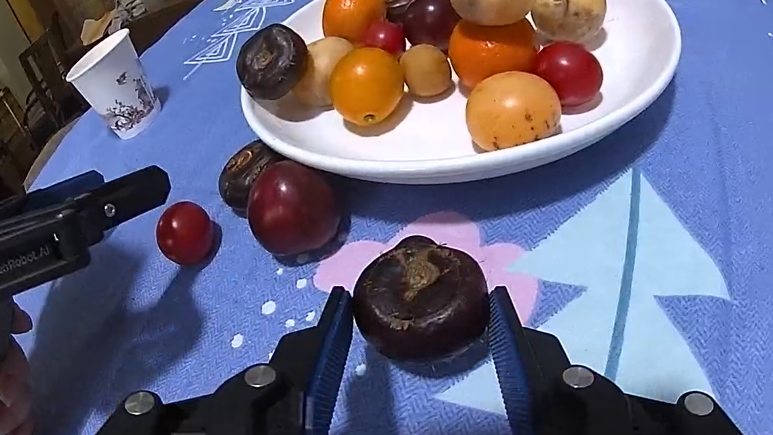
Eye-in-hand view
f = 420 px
### What's the grasp width for the dark fruit in cm? A rough figure will do.
4 centimeters

### Distance of the dark fruit from the lens in cm? A rough figure will do.
12 centimeters

### From the camera, how far is the worktop in cm? A rough figure will do.
13 centimeters

